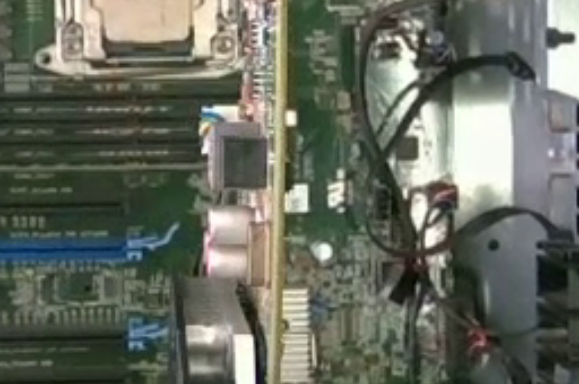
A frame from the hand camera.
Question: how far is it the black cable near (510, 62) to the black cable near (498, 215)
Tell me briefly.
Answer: 0.075 meters or so.

